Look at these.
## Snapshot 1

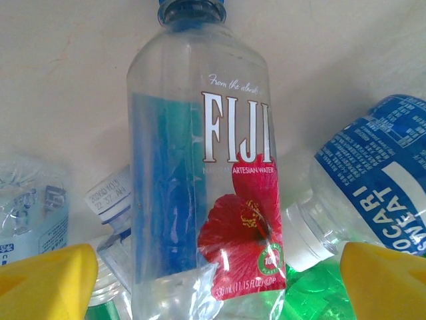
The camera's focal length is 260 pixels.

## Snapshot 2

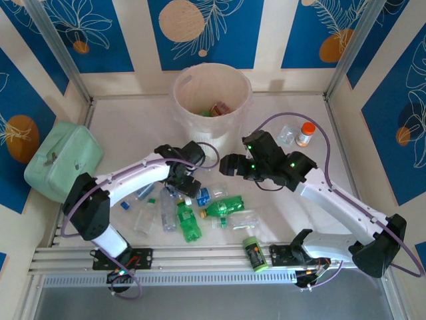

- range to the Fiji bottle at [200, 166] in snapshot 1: 8.6 cm
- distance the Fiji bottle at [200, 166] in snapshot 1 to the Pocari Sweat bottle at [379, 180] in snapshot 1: 6.8 cm
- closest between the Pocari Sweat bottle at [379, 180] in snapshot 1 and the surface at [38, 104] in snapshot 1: the Pocari Sweat bottle at [379, 180] in snapshot 1
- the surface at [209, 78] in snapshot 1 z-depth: 9.1 cm
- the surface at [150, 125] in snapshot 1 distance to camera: 9.5 cm
